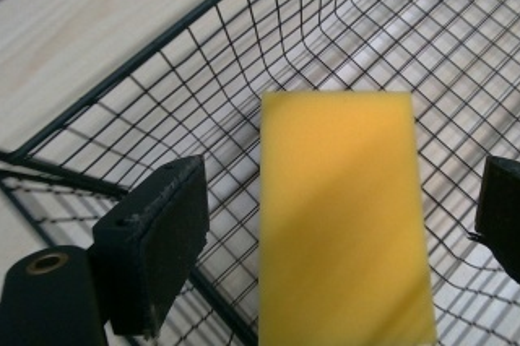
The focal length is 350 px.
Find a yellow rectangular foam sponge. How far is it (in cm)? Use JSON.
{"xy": [346, 294], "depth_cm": 13.6}
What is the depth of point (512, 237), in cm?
8.4
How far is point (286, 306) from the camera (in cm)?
13.5
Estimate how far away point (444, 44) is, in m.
0.201
